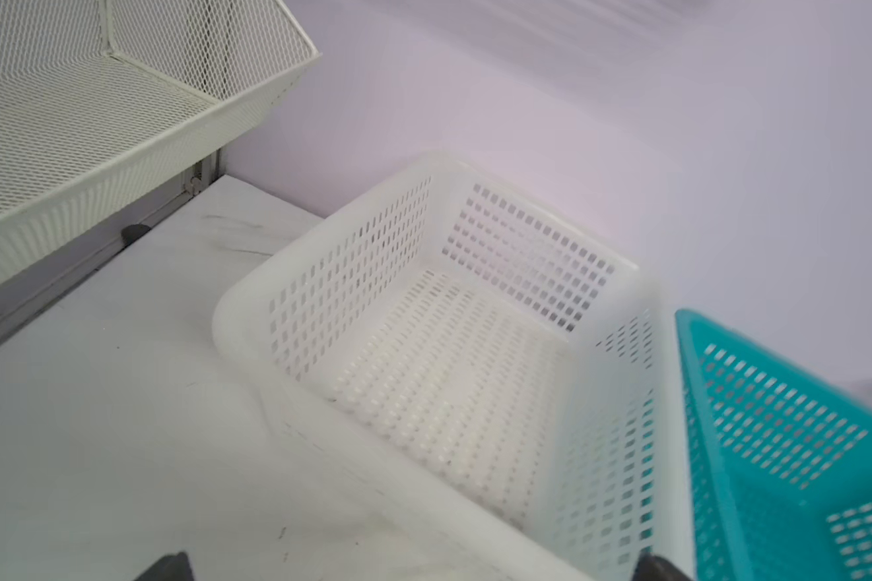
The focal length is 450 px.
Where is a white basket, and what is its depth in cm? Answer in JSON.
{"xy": [452, 345], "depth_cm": 41.3}
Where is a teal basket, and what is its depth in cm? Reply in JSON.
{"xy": [848, 554], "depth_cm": 39.7}
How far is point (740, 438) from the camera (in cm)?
43.9
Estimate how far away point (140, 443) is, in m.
0.265
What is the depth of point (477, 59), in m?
0.407
